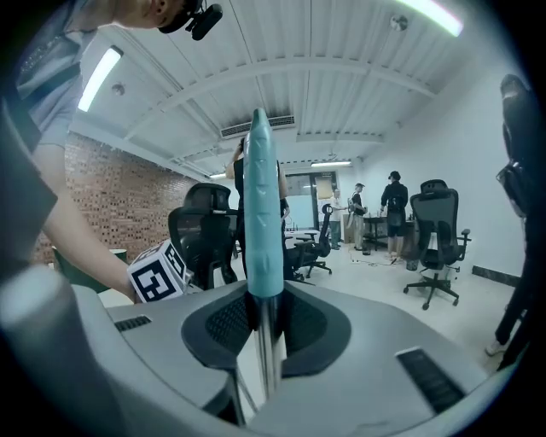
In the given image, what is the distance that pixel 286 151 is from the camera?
348.9cm

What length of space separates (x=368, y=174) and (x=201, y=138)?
15.505 feet

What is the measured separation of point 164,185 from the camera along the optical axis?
2.74 meters

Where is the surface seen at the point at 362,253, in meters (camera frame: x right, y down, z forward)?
(2.190, 0.875, 2.584)

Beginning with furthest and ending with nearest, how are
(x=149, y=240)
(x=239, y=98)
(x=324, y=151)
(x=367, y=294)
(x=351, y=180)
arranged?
(x=351, y=180)
(x=324, y=151)
(x=149, y=240)
(x=239, y=98)
(x=367, y=294)

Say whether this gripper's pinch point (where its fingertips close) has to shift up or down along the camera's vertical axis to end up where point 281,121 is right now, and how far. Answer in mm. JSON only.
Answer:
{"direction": "up", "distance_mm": 1691}

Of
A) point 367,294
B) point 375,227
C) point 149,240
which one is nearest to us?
point 367,294

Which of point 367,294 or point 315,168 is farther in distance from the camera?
point 315,168

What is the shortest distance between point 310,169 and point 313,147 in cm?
118.0

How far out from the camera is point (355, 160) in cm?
366.1

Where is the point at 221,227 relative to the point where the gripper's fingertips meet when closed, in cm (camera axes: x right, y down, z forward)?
(-29.4, 1.5, 68.2)

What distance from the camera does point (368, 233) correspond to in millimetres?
3278

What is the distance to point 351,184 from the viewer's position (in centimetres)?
386.9

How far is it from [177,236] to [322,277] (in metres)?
1.93

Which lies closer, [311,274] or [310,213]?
[311,274]

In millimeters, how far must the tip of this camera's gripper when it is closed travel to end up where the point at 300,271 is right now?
2185

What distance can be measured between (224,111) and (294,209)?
11.713 feet

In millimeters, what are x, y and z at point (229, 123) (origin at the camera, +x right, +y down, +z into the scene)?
(-798, -1875, 2197)

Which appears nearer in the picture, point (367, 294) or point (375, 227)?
point (367, 294)

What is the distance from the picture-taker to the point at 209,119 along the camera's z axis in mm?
2008

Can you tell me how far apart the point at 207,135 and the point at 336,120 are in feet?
9.20

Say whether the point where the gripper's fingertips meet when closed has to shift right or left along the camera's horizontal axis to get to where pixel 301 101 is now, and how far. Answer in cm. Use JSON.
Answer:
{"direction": "right", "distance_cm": 56.5}

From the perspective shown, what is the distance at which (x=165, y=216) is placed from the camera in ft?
9.17

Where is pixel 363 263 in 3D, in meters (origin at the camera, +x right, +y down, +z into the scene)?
(1.798, 0.883, 2.042)

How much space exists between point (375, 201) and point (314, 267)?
8.988 ft

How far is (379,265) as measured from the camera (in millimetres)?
1811

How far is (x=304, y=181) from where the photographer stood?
447.7 centimetres
